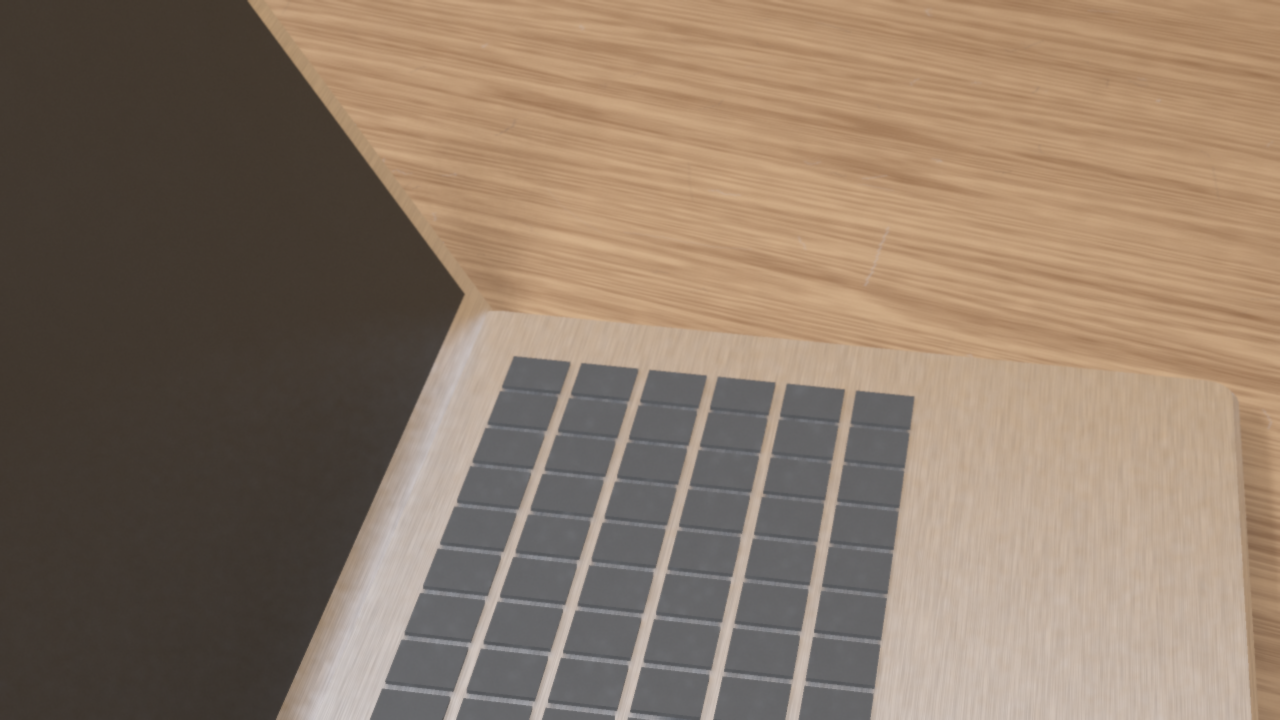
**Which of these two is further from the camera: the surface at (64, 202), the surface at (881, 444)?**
The surface at (881, 444)

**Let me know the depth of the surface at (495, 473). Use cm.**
69.0 centimetres

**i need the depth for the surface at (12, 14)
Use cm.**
62.0 centimetres

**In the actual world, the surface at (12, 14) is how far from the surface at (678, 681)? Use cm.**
21.8 centimetres

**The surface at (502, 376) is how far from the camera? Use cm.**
73.4 centimetres

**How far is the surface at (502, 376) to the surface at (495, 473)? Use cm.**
5.0 centimetres

